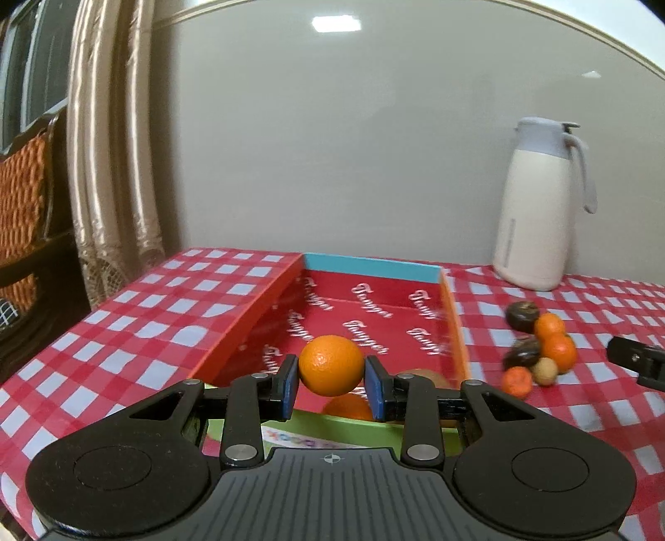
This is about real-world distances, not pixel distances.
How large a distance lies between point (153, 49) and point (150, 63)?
0.120ft

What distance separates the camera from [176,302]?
36.9 centimetres

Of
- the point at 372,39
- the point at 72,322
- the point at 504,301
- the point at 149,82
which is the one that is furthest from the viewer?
the point at 72,322

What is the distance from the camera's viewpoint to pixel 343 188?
0.542 meters

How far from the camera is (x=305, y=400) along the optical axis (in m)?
0.230

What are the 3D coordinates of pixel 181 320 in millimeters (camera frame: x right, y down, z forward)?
(-177, 38, 332)

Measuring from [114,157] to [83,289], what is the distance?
0.330m

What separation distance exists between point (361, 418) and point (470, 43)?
1.978 ft

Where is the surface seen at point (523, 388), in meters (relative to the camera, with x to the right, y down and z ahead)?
(0.158, 0.084, 0.213)

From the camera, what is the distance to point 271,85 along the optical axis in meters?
0.481

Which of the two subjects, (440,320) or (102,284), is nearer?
(440,320)

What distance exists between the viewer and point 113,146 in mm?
460

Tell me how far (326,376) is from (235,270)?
0.379 metres

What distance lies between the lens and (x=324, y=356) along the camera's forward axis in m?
0.133

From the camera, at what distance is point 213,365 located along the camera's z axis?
0.192 metres

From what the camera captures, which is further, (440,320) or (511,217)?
(511,217)

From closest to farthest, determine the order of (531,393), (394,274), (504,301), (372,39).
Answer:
(531,393), (394,274), (504,301), (372,39)

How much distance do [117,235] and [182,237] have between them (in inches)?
6.22

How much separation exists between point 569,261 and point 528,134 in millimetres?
308

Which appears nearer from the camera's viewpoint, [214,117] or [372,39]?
[372,39]

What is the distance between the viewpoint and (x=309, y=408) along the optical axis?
222 millimetres

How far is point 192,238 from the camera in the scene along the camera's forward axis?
63.4 centimetres

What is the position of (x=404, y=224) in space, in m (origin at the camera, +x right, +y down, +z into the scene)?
(0.131, -0.114, 0.550)
